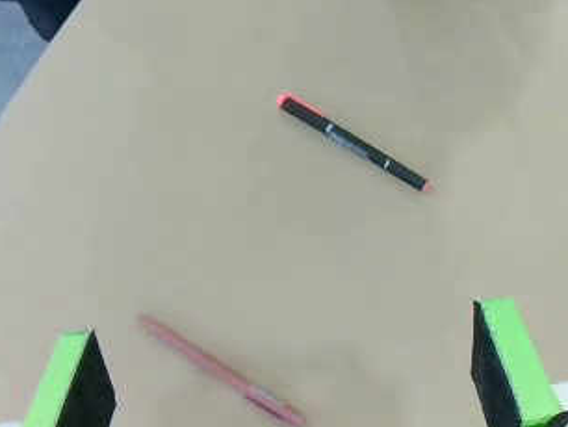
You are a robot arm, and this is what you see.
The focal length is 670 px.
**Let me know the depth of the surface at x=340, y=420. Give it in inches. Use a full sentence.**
The camera is separated from the surface at x=340, y=420 by 18.5 in.

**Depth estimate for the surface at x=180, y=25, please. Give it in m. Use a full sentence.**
The surface at x=180, y=25 is at a depth of 0.555 m.

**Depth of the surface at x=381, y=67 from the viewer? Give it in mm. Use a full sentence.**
The estimated depth of the surface at x=381, y=67 from the camera is 530 mm.

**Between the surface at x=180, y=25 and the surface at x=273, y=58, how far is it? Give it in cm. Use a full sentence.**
Between the surface at x=273, y=58 and the surface at x=180, y=25, the distance is 8.8 cm.

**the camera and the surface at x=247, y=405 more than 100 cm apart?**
no

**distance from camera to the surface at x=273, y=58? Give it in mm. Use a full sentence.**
The camera sees the surface at x=273, y=58 at a depth of 540 mm.

